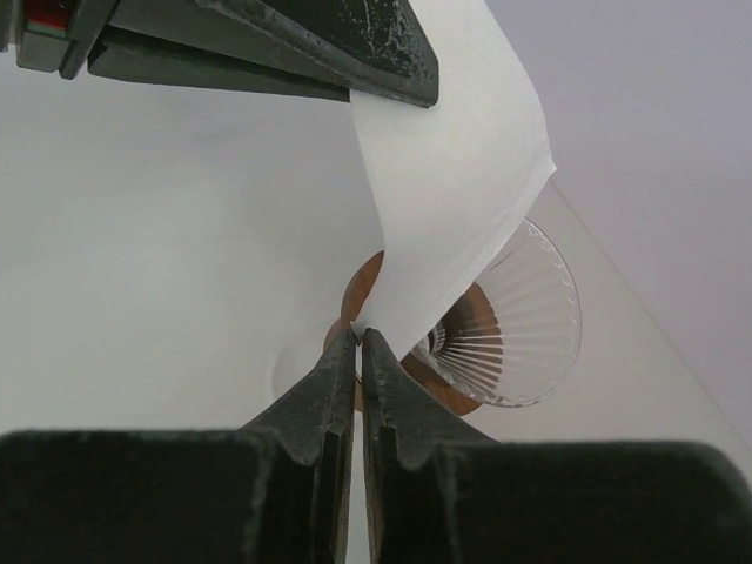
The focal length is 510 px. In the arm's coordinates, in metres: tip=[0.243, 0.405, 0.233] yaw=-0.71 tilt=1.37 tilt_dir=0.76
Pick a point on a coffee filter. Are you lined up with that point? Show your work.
Coffee filter: at (456, 176)
Going straight down, the gripper lands at: (199, 444)
Offset right in the image ≈ 0.015 m
Offset up in the image ≈ 0.042 m
Image right, in the arm's axes = (cos(yaw), sin(yaw)) = (cos(-0.71), sin(-0.71)) = (0.758, -0.652)
Image up, in the arm's axes = (-sin(yaw), cos(yaw)) = (0.652, 0.758)
Move = offset right × image right + offset up × image up = 0.015 × (0.758, -0.652) + 0.042 × (0.652, 0.758) = (0.039, 0.022) m
New position = tip + move = (0.243, 0.405) + (0.039, 0.022) = (0.282, 0.427) m
Length of the move = √(0.039² + 0.022²) = 0.045 m
Lined up (within 0.02 m)? 0.045 ≥ 0.02, so no
